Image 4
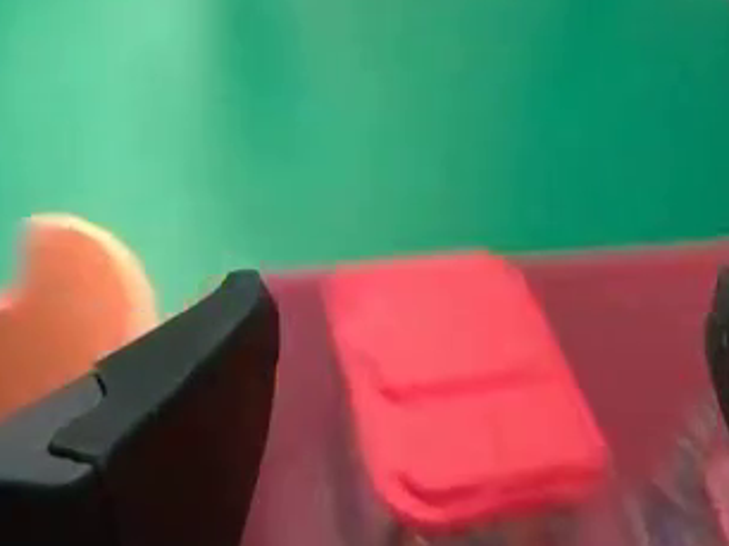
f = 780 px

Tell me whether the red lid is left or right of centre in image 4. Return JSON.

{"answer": "right"}

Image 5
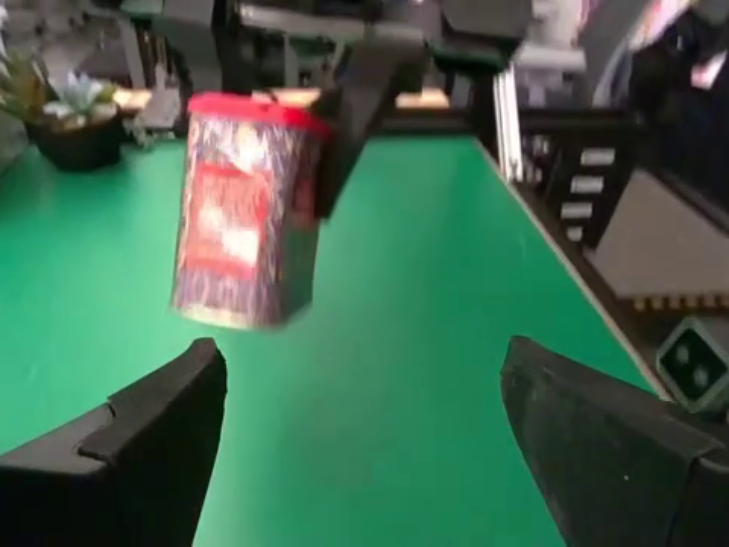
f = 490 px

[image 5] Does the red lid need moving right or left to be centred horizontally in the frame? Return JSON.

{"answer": "right"}

